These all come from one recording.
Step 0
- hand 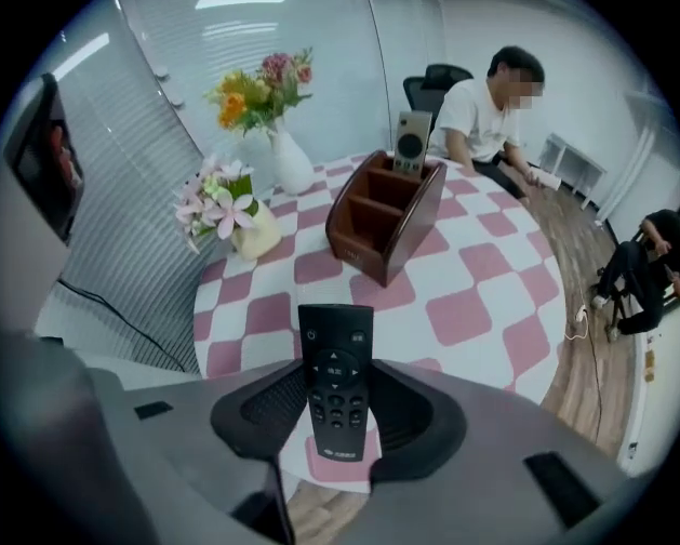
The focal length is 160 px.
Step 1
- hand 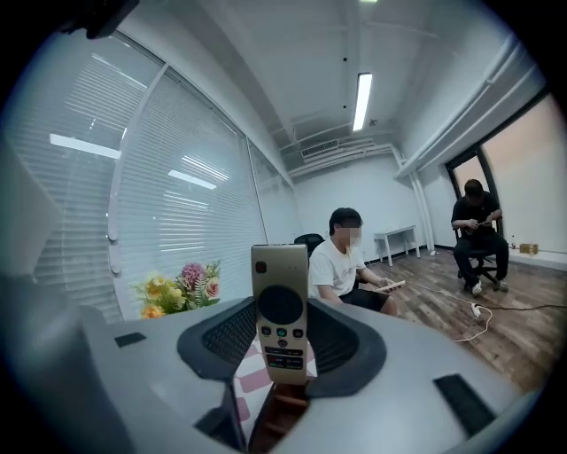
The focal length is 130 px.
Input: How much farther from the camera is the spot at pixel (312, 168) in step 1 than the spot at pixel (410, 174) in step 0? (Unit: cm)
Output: 289.0 cm
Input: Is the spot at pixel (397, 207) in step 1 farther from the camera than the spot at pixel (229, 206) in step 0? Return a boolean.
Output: true
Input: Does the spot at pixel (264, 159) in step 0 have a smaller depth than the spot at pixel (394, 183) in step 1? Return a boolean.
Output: true
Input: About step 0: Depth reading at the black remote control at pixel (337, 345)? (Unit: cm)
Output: approximately 9.7 cm
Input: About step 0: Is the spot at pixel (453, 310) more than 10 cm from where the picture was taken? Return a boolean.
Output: true
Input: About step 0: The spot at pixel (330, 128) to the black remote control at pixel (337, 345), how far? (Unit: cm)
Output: approximately 86.4 cm
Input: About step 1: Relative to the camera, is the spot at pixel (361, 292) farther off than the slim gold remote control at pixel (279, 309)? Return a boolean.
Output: true
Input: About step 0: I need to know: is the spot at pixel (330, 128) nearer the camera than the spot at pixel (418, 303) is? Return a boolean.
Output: false
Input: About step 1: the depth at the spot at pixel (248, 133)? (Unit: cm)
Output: approximately 136.2 cm
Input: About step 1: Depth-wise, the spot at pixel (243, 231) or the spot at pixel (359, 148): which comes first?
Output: the spot at pixel (243, 231)
